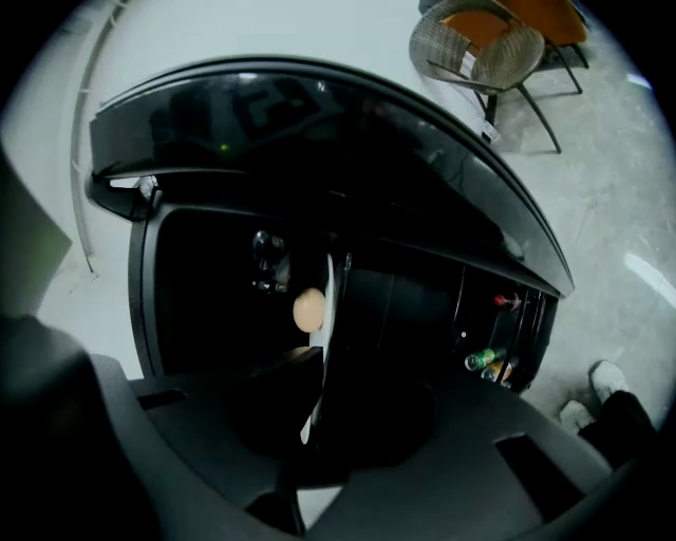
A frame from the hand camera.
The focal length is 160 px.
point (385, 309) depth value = 41 cm
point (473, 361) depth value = 36 cm
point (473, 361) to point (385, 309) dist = 35 cm
